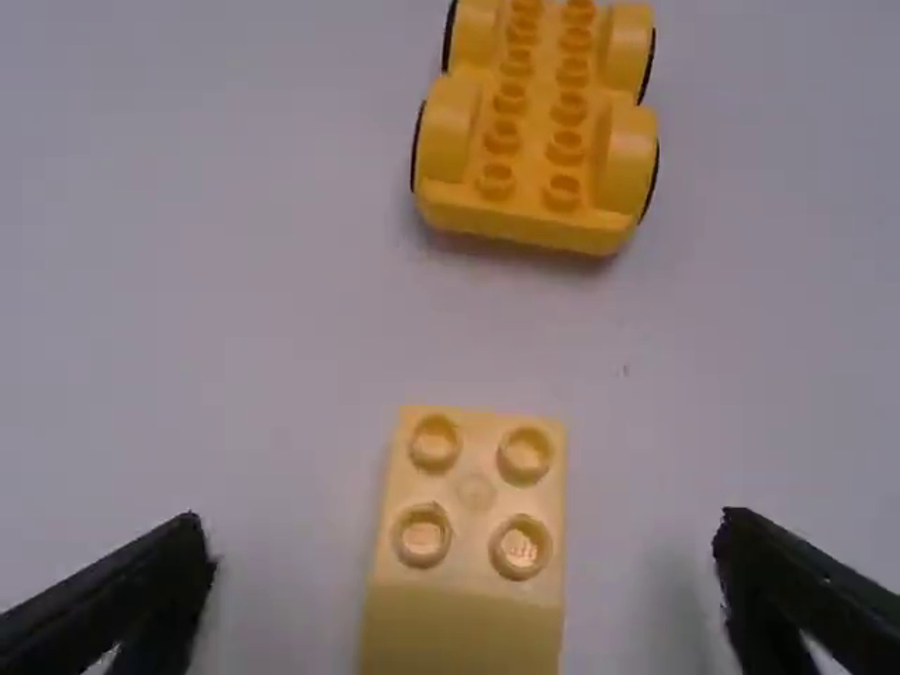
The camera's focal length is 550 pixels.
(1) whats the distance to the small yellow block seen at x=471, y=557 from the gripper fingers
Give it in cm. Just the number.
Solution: 0.8
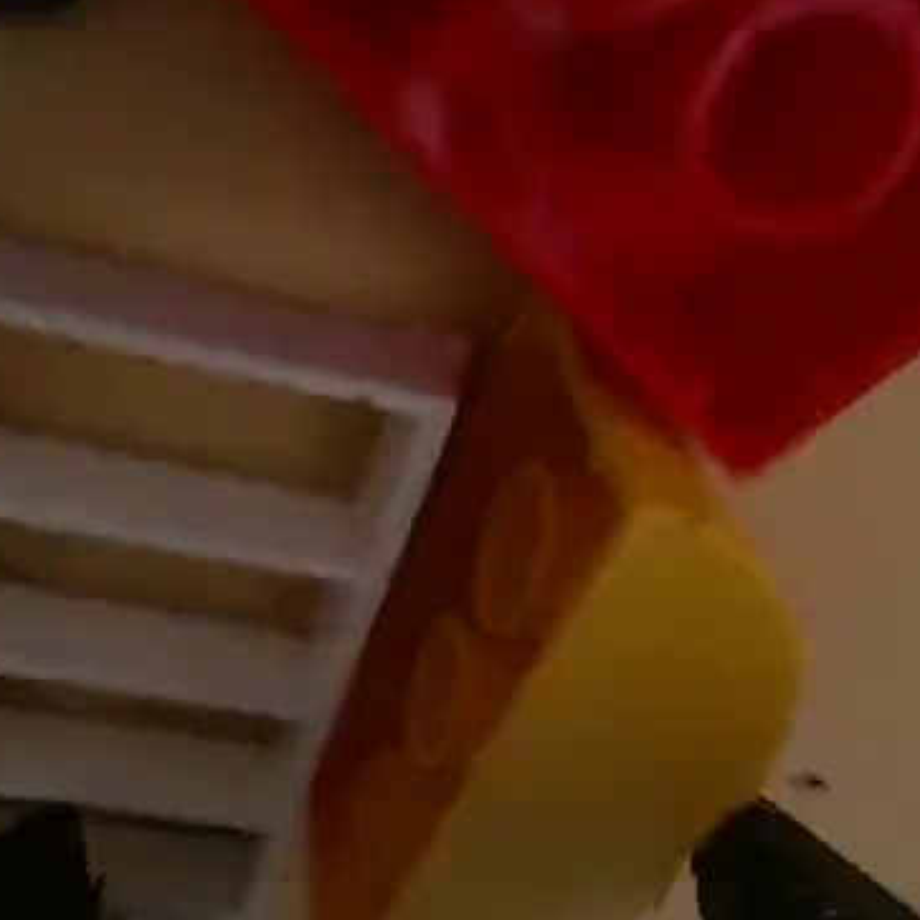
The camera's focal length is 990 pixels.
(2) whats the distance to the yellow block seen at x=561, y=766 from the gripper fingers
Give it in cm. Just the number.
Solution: 3.5
